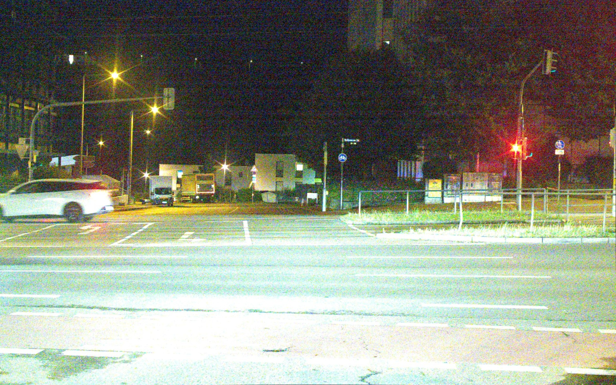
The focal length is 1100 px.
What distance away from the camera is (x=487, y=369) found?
30.3 ft

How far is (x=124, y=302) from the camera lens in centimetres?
1335

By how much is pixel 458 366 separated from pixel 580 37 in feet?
154

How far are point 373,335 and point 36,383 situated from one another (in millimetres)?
3970

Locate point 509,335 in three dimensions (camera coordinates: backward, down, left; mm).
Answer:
(-11088, 1476, -2047)

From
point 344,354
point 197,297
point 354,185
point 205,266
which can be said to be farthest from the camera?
point 354,185

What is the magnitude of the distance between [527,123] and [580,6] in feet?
22.3

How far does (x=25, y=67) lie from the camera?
2793 inches

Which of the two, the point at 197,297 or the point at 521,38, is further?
the point at 521,38

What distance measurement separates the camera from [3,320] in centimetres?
1161

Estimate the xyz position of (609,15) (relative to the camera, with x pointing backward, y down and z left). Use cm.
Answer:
(-5273, -827, -1457)

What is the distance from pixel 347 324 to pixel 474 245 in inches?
466

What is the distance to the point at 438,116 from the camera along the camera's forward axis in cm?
6316

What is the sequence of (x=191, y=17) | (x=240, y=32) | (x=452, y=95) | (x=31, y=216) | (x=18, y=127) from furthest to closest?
(x=18, y=127), (x=452, y=95), (x=31, y=216), (x=240, y=32), (x=191, y=17)

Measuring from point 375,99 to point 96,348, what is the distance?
48823mm

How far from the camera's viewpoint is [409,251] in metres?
21.6

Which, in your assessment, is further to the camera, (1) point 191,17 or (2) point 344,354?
(1) point 191,17

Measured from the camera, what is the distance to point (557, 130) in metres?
51.1

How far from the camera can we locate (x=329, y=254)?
68.1ft

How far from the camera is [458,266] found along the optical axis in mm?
18834

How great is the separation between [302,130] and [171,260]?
5658cm

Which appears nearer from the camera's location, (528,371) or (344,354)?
(528,371)

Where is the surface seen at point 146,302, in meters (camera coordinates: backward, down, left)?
(-13.43, 1.38, 1.95)
